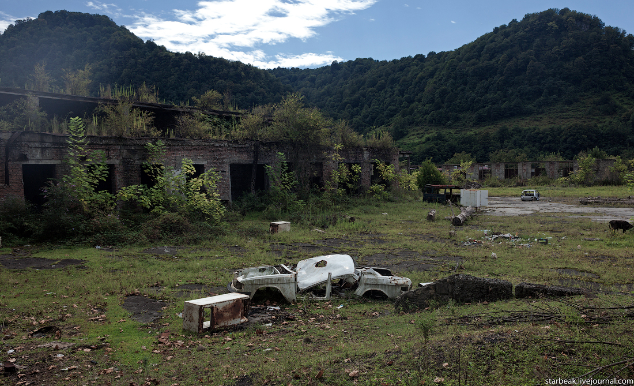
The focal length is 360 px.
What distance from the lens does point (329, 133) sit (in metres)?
21.6

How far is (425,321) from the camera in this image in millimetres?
4500

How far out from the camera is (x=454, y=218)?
16.1m

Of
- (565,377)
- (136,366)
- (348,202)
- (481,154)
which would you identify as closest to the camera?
(565,377)

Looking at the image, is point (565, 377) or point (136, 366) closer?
point (565, 377)

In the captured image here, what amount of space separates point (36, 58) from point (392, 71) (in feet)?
202

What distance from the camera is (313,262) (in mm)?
7578

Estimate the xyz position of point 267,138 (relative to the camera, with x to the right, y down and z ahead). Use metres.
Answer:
(-2.76, -2.99, 20.00)

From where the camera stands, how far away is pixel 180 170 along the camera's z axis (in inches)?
631

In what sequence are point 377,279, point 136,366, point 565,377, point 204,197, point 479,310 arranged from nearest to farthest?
point 565,377 < point 136,366 < point 479,310 < point 377,279 < point 204,197

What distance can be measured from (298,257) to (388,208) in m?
13.0

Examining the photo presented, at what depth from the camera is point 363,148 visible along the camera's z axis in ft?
83.6

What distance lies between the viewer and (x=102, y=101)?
17859mm

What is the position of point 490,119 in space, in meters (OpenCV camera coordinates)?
(33.79, -14.35, 70.38)

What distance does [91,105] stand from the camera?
59.9ft

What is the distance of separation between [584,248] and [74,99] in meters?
21.5

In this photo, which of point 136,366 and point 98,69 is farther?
point 98,69

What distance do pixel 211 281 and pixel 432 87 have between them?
2926 inches

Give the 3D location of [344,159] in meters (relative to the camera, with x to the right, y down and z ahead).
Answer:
(1.89, -2.26, 24.42)

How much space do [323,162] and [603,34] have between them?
7597 centimetres

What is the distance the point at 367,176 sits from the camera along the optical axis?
25922mm

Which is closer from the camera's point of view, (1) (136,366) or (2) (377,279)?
(1) (136,366)

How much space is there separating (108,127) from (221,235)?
7.32 meters
